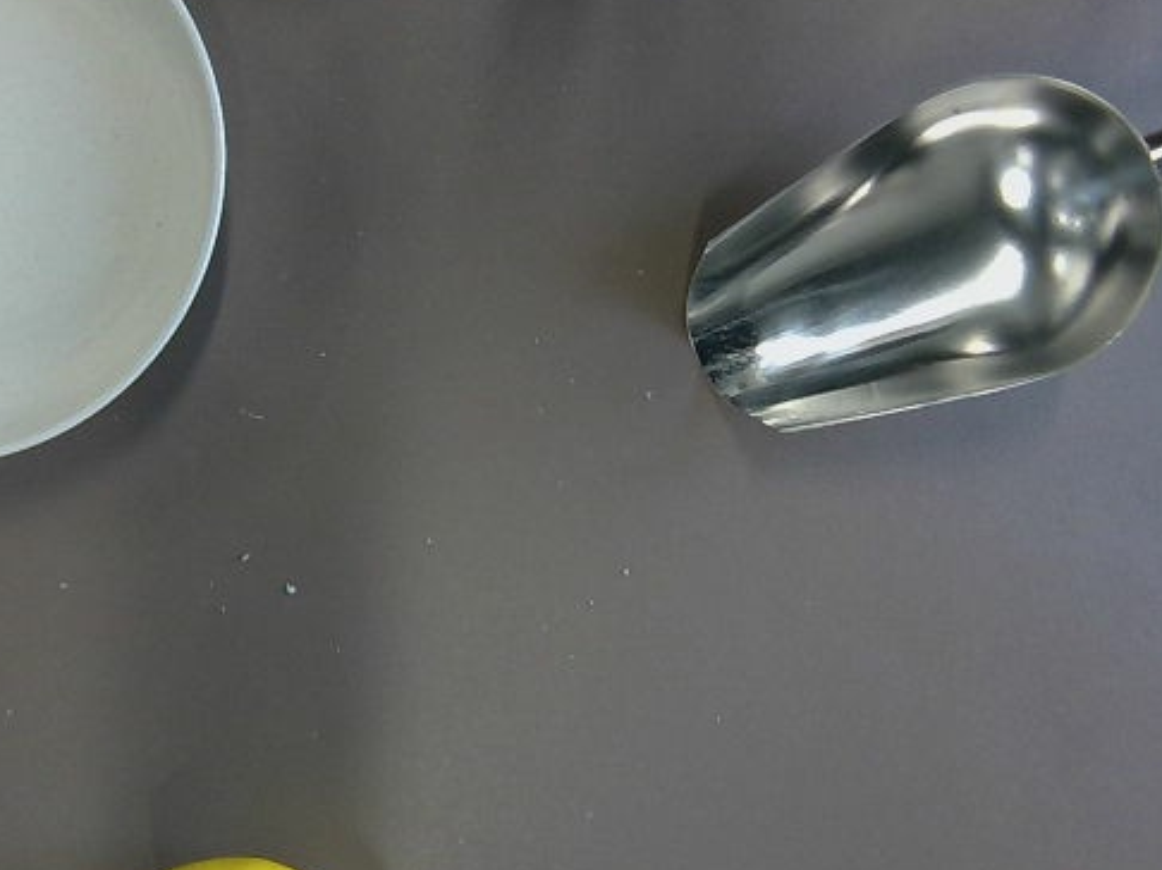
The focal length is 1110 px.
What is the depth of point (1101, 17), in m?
0.385
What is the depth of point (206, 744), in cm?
39.1
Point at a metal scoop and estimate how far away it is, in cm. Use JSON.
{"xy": [971, 249], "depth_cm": 35.7}
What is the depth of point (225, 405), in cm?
38.8
